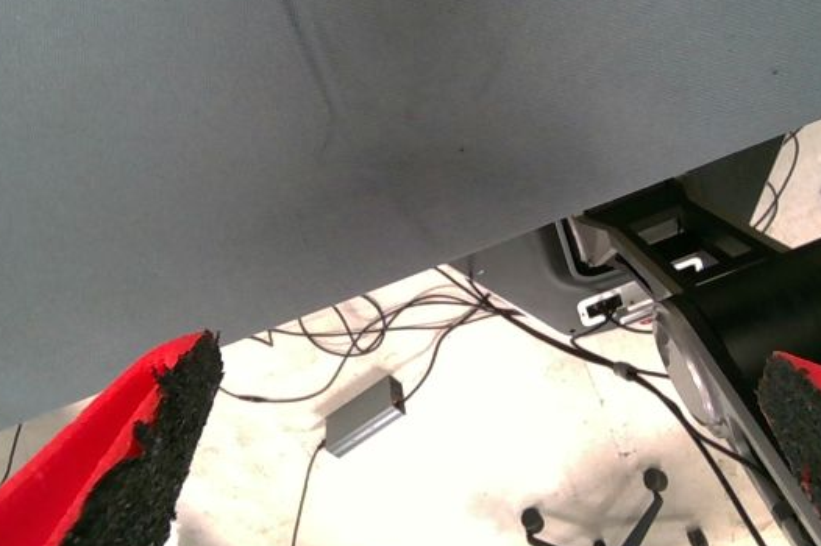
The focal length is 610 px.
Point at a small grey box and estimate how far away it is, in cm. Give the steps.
Location: (366, 415)
Endpoints: (352, 399), (374, 433)
Apparent span = sqrt((374 - 352)**2 + (433 - 399)**2) = 40 px
Actual span ~ 9.7 cm
Distance from the camera = focal length * actual span / apparent span = 610 * 9.7 / 40 = 147.9 cm
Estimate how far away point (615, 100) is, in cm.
20.0
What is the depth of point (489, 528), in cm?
183.2
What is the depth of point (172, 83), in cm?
17.7
